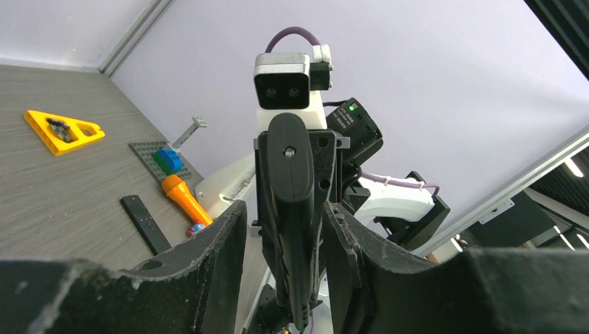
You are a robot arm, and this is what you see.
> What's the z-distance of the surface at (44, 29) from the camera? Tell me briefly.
Around 63.6 centimetres.
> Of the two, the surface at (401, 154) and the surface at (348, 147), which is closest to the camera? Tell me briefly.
Should be the surface at (348, 147).
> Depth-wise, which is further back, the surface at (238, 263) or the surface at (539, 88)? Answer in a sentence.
The surface at (539, 88) sits farther back.
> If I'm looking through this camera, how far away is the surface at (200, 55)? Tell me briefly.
Looks like 84.8 centimetres.
